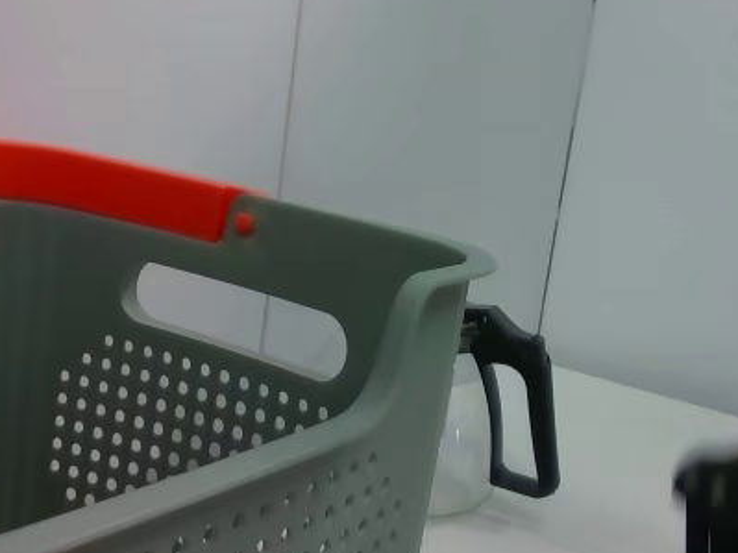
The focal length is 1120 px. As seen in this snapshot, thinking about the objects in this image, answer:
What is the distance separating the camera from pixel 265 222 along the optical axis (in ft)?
1.425

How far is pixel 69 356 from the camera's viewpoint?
0.482 m

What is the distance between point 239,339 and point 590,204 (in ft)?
1.388

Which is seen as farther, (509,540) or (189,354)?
(509,540)

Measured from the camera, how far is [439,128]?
0.818 meters

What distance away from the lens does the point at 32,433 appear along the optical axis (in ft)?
1.601

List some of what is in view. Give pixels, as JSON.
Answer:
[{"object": "glass pitcher", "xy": [496, 420]}]

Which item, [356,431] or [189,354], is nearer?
[356,431]

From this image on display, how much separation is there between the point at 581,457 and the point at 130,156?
375 millimetres

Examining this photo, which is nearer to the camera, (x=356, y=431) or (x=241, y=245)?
(x=356, y=431)

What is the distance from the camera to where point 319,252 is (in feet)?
1.375

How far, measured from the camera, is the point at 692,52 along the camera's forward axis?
3.053 feet

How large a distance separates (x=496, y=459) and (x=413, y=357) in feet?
1.112

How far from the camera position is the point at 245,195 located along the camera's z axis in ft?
1.444

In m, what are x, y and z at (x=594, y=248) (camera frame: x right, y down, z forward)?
(0.201, -0.025, 0.995)

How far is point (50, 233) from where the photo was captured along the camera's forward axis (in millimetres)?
480

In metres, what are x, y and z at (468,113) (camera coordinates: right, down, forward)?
(0.075, -0.123, 0.848)
